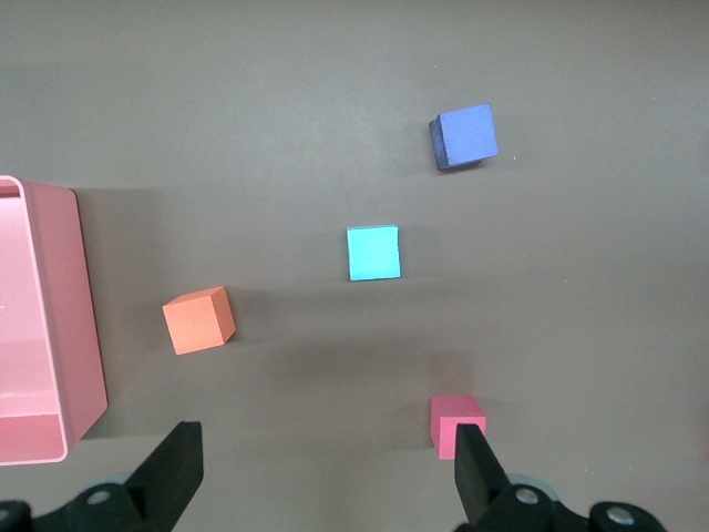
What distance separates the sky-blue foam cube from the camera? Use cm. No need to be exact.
50 cm.
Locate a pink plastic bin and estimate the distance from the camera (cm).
(79, 321), 52 cm
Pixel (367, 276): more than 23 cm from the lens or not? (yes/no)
Yes.
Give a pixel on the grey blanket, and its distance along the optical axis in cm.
There isn't a grey blanket in this view.
